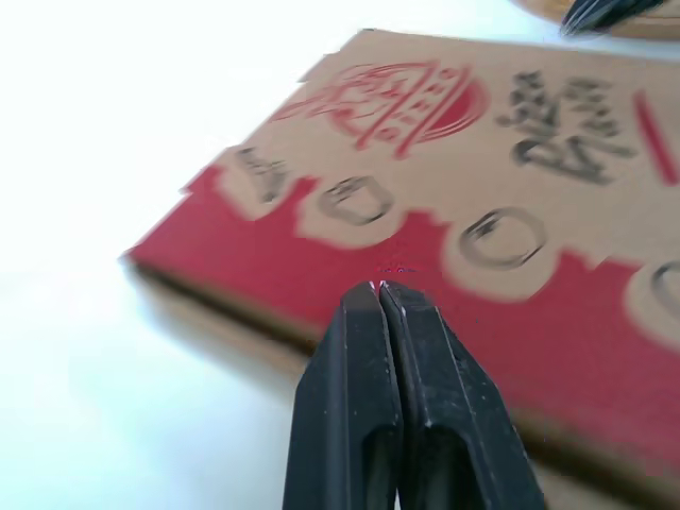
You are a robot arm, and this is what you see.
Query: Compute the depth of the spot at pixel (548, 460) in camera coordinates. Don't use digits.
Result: Nine centimetres
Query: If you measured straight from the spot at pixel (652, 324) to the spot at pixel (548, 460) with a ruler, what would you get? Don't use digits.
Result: Four centimetres
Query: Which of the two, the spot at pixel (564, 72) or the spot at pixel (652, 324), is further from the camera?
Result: The spot at pixel (564, 72)
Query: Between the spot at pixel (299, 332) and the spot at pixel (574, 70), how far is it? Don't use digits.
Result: Sixteen centimetres
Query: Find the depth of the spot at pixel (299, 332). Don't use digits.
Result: Eleven centimetres
